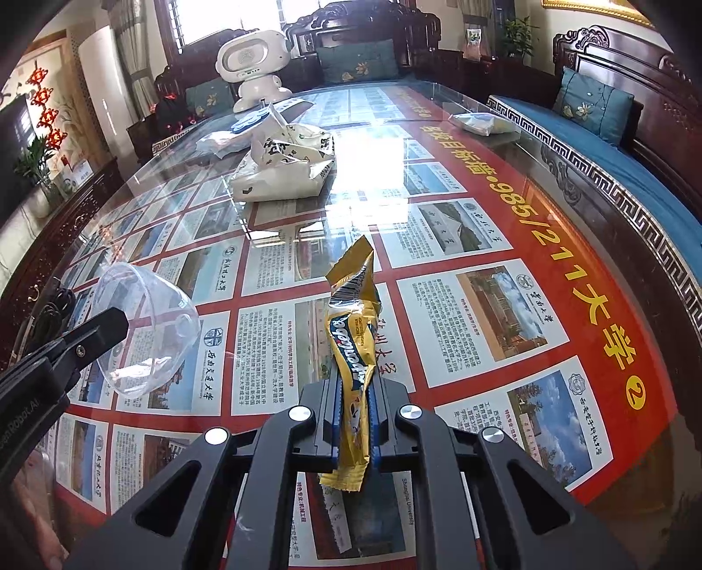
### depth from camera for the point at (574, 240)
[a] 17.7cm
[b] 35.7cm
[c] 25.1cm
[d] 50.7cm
[a] 17.7cm

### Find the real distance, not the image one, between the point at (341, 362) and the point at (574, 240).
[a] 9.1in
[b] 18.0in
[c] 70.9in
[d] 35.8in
[a] 9.1in

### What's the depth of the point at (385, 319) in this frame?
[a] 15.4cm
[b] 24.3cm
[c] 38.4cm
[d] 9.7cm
[a] 15.4cm

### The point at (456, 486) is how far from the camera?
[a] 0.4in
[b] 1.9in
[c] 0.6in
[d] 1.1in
[b] 1.9in

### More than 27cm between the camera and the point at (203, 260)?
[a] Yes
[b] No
[b] No

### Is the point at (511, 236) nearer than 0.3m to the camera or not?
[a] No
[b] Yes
[b] Yes

